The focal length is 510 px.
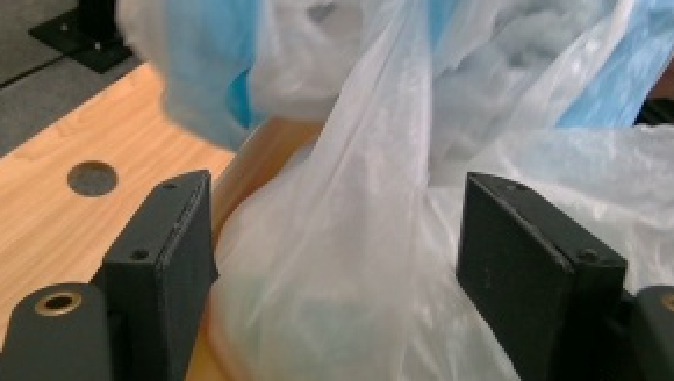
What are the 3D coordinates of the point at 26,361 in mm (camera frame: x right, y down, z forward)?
(-39, 22, 60)

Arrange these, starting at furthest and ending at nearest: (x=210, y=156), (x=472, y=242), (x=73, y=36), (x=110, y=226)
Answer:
(x=73, y=36) > (x=210, y=156) > (x=110, y=226) > (x=472, y=242)

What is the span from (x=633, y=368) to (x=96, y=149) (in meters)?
0.55

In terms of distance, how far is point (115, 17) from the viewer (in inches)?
63.20

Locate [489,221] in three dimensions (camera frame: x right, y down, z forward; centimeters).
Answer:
(2.6, 0.5, 9.1)

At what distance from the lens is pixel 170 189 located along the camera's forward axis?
10.2cm

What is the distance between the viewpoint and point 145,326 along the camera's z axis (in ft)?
0.25

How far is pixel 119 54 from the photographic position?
1601mm

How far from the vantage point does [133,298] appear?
2.92 inches

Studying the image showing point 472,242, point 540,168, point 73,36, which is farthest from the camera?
point 73,36

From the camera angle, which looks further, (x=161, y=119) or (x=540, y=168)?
(x=161, y=119)

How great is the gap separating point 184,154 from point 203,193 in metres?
0.48

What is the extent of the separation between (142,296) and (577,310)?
0.204 ft

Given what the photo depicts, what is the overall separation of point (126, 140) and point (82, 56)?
3.938 ft

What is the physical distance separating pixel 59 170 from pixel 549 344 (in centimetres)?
52.6

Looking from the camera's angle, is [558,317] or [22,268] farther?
[22,268]

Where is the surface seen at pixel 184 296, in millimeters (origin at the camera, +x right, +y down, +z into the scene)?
(-27, 19, 88)

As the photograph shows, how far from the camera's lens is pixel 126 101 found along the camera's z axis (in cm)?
58.8

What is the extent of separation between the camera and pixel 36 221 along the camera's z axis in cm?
45.0

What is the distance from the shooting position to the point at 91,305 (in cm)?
7.1

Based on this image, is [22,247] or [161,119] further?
[161,119]

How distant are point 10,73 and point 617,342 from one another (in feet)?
5.65

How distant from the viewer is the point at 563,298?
0.07 m
